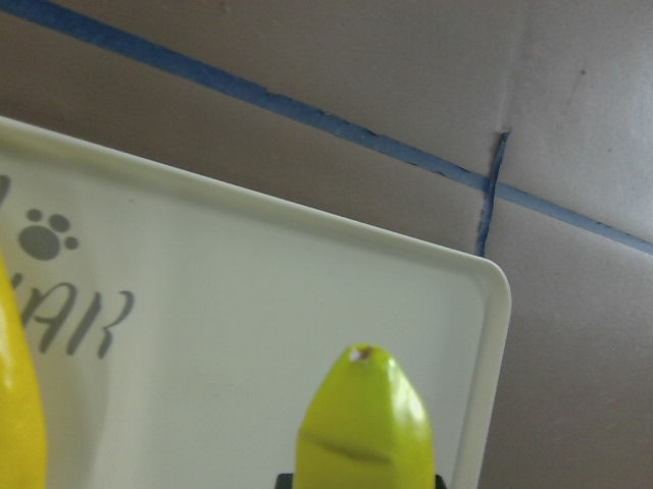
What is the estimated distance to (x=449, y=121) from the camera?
291mm

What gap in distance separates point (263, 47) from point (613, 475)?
479 mm

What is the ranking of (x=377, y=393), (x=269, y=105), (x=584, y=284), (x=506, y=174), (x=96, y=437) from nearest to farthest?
(x=377, y=393)
(x=96, y=437)
(x=269, y=105)
(x=506, y=174)
(x=584, y=284)

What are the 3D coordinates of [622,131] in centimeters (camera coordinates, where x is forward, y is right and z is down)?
(39.7, 24.8, -9.7)

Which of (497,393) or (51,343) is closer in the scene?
(51,343)

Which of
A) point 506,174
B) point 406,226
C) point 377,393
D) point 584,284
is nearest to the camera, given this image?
point 377,393

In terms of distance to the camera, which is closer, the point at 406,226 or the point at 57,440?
the point at 57,440

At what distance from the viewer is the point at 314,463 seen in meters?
0.131

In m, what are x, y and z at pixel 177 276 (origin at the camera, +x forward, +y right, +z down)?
(0.210, -0.066, 0.013)

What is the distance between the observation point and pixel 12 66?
174 millimetres

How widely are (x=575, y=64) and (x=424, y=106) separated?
0.520 ft

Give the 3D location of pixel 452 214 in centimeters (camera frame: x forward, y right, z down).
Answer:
(30.0, 7.9, -2.1)

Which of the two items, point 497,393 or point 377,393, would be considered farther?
point 497,393

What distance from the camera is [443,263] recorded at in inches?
11.48

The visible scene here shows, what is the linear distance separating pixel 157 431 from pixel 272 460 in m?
0.064

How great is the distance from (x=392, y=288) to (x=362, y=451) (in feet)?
0.510

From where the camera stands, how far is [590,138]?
0.373 m

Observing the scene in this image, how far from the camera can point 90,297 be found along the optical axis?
192 millimetres

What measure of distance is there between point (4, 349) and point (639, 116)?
18.82 inches

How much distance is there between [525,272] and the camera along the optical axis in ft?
1.128

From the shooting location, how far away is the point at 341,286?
257 millimetres

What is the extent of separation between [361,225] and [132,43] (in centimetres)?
13.5

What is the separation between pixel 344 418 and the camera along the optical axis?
5.12 inches
